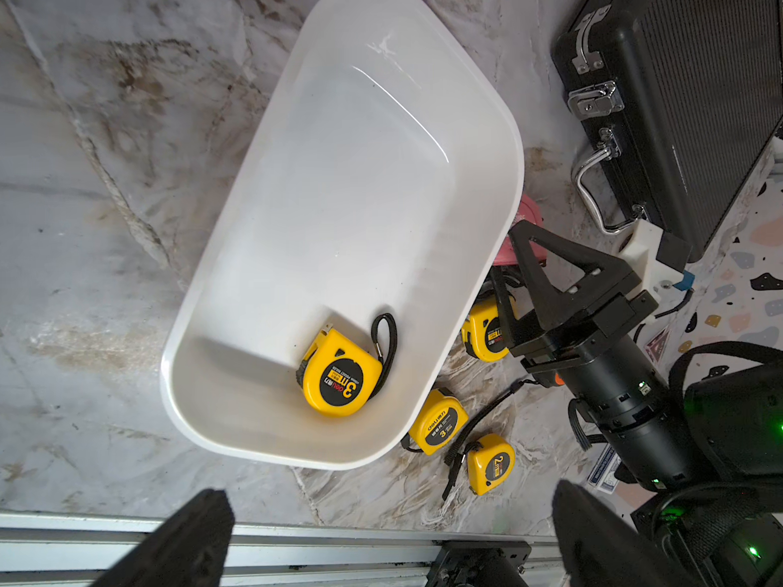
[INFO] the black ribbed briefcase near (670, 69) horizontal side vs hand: Right
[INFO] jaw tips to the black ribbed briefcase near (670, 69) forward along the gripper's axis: 0.266 m
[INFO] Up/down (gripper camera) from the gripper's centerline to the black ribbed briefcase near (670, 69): Up
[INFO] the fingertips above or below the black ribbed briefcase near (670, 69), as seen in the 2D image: Below
